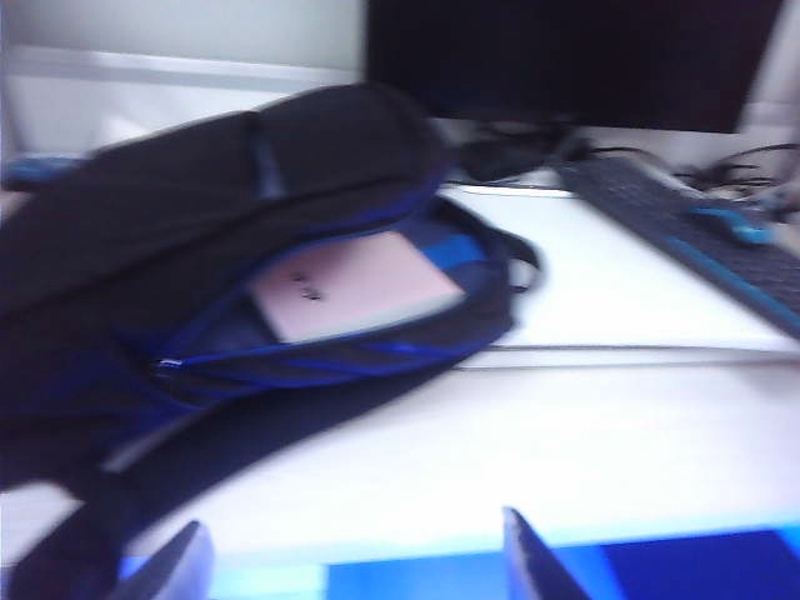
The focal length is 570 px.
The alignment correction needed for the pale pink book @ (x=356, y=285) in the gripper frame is 4.0 cm to the left and 14.0 cm down.
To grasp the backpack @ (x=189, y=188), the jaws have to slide left.
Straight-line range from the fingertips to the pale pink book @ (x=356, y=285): 38.8 cm.
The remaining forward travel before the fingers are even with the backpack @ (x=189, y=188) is 35.8 cm.
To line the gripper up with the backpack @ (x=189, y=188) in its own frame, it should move 16.4 cm to the left and 5.6 cm down.
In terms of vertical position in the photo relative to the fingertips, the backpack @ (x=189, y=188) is further up.
